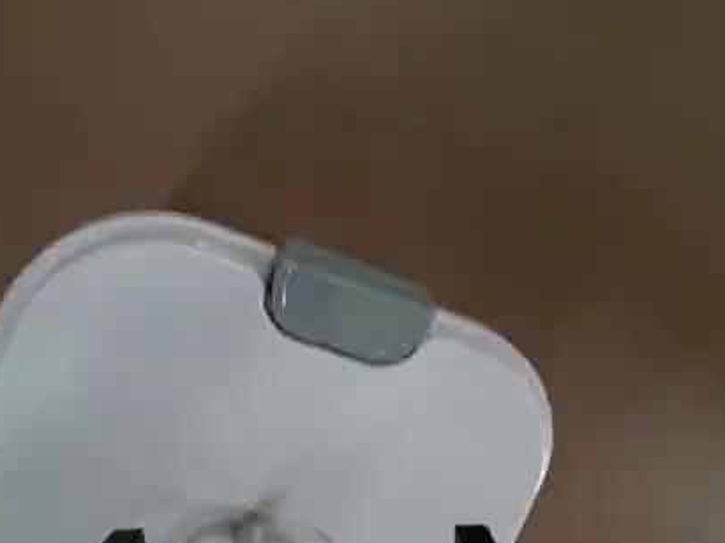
1. For this image, determine the depth of the grey clip near 351,304.
10.2 in
2. For this image, determine the depth of the spot at pixel 688,191.
17.8 in
3. For this image, determine the depth of the spot at pixel 556,214.
17.1 in
4. For this image, determine the depth of the spot at pixel 230,237.
9.9 in
5. For this image, determine the depth of the spot at pixel 588,103.
16.7 in
6. For this image, determine the depth of the spot at pixel 648,540.
20.1 in
7. Taking 5 in as the threshold, is the spot at pixel 20,492 beyond it from the camera? (yes/no)
yes
8. Distance of the spot at pixel 230,237 relative to the grey clip near 351,304?
2.0 in
